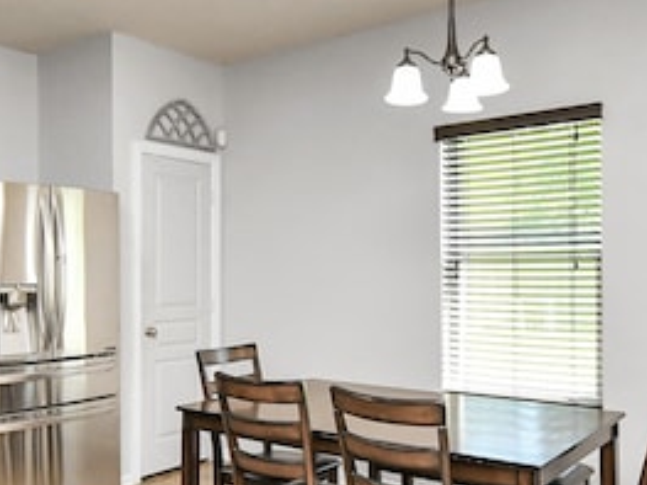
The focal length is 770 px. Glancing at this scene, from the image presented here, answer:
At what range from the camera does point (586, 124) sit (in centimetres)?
387

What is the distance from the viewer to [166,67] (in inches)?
199

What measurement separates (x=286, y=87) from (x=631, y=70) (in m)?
2.22

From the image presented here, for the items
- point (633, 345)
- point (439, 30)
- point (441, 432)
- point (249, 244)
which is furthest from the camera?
point (249, 244)

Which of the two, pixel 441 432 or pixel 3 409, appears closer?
pixel 441 432

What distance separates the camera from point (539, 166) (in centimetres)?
404

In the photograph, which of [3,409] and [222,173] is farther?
[222,173]

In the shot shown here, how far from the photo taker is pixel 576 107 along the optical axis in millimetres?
3867

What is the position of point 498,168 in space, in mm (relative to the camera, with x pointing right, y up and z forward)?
(942, 398, 4177)

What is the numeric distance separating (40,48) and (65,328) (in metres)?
1.96

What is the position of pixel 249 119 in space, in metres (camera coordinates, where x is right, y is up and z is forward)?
(-0.51, 0.85, 5.30)

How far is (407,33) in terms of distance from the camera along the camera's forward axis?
452cm

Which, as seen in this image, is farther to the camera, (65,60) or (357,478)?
(65,60)

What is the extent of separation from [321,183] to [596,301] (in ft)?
6.11

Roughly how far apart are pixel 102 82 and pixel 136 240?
39.5 inches

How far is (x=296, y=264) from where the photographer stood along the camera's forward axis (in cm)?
502

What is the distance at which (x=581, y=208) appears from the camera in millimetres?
3894

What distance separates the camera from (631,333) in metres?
3.71

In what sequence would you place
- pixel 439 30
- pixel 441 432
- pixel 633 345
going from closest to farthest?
pixel 441 432 → pixel 633 345 → pixel 439 30

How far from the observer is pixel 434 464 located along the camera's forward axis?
2.27 metres

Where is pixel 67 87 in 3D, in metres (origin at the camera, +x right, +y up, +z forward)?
(-1.67, 1.01, 5.00)

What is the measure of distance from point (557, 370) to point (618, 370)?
0.32 m

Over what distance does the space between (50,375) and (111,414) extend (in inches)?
19.7
